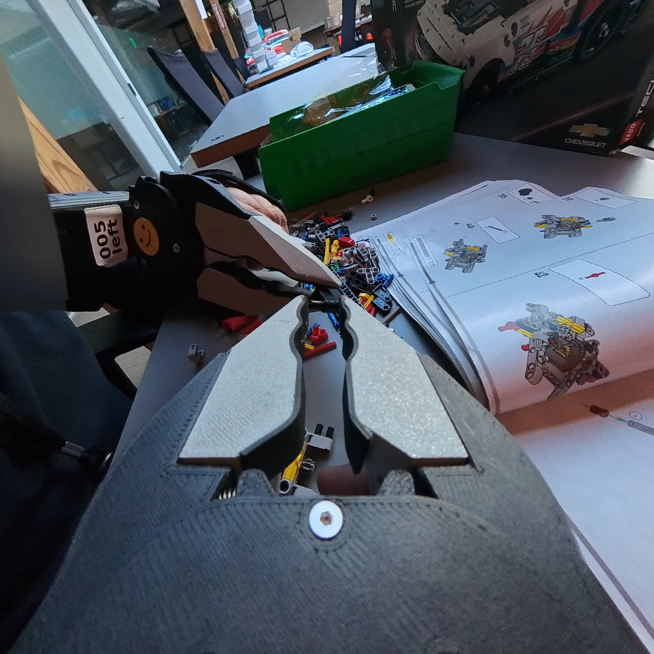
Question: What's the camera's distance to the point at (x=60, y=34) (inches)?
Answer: 114.6

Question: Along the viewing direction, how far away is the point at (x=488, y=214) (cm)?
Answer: 31.1

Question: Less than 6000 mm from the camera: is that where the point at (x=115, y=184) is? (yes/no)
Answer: Yes

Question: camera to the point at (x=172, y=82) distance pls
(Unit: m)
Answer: 0.920

